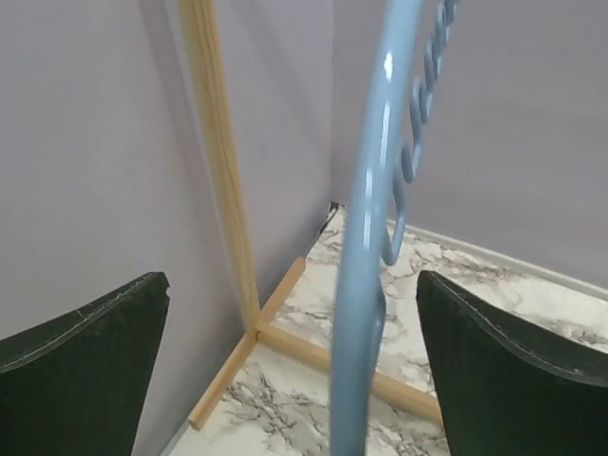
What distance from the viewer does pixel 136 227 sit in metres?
0.372

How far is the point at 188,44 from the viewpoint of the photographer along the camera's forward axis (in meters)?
0.318

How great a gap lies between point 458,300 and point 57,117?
10.50 inches

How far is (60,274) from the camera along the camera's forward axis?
32.0cm

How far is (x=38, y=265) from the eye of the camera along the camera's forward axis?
301 mm

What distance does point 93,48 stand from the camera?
0.285 meters

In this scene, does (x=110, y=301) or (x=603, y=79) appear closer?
(x=110, y=301)

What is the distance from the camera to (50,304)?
31.9 centimetres

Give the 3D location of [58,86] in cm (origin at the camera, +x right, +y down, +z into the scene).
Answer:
(-14.8, -8.6, 27.3)

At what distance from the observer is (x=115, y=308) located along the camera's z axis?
11.3 centimetres

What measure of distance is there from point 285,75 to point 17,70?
0.318 meters

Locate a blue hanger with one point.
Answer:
(368,269)

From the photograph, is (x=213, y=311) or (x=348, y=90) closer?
(x=213, y=311)

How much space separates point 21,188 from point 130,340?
203 millimetres

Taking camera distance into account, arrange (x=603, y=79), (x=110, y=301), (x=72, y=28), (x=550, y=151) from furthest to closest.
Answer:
(x=550, y=151)
(x=603, y=79)
(x=72, y=28)
(x=110, y=301)

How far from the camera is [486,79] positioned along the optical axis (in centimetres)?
55.6

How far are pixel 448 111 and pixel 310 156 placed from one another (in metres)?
0.203

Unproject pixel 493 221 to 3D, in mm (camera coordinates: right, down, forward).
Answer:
(288, -10, 683)
